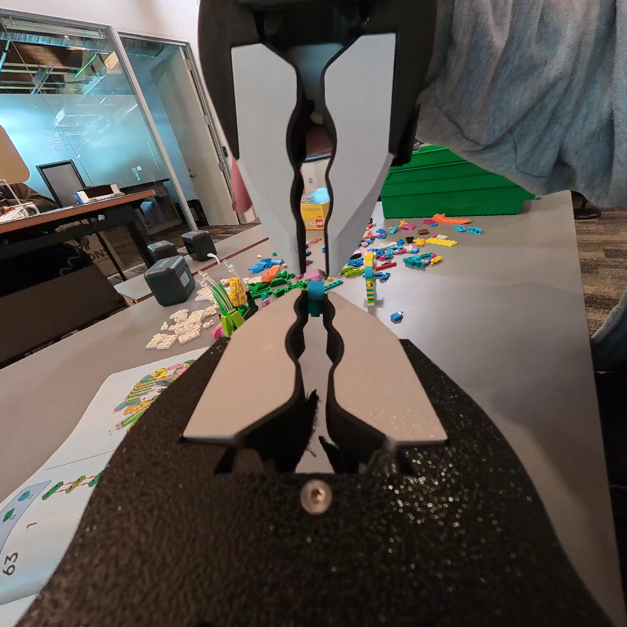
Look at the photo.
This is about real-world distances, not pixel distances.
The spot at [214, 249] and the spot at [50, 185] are 2.335 m apart.
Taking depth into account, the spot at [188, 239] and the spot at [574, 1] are 0.626 m apart.
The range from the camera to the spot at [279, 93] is 0.106 m.
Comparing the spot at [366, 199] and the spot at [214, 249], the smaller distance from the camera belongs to the spot at [366, 199].
